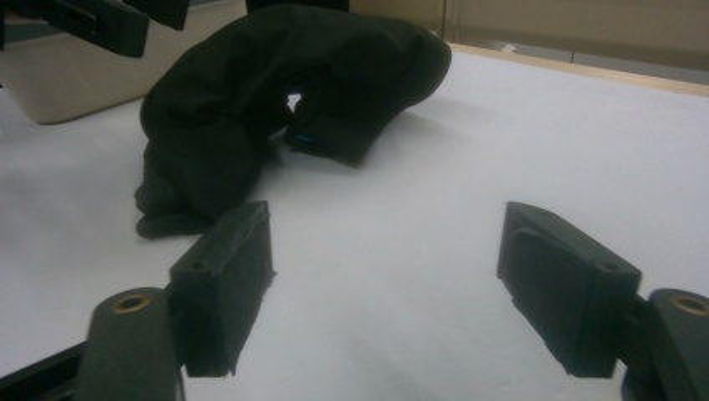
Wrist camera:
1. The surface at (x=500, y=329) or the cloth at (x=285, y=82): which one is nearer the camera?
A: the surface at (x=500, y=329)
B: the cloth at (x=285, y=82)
A
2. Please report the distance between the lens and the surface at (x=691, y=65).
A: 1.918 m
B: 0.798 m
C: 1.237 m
C
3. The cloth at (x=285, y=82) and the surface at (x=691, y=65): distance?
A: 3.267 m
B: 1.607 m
B
